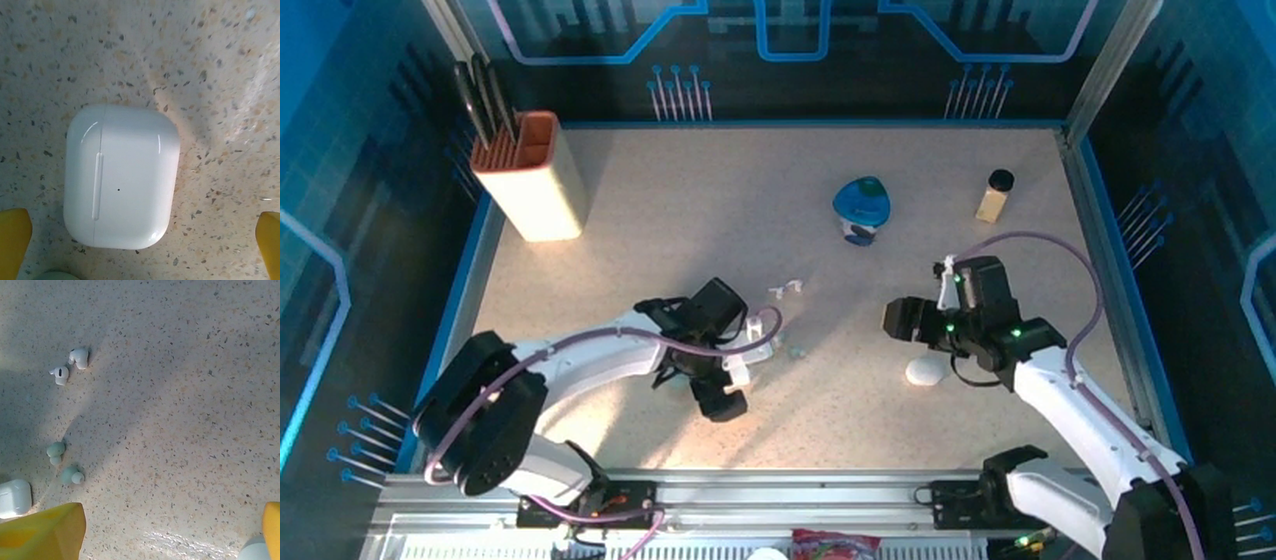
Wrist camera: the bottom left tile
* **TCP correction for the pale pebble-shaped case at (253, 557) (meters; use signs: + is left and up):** [-0.05, -0.06]
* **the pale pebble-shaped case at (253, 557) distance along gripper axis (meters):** 0.03
